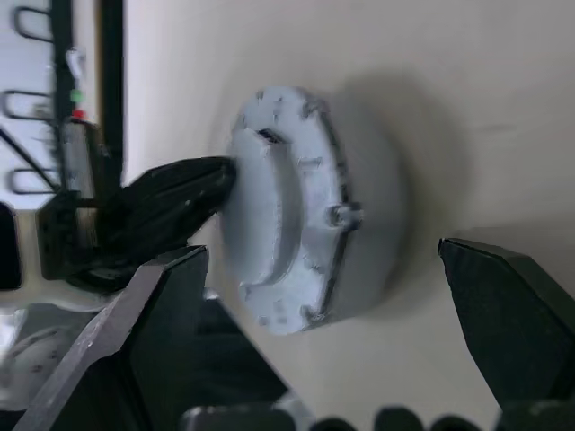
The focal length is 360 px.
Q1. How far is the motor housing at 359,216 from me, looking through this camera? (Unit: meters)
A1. 0.101

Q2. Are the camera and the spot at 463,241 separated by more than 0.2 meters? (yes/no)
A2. no

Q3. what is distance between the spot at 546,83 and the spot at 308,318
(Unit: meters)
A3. 0.090

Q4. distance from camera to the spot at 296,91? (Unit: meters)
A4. 0.114

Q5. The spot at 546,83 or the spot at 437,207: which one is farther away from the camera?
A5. spot at 437,207

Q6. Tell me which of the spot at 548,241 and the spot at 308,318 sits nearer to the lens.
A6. spot at 548,241

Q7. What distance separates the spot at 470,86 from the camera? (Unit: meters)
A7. 0.098

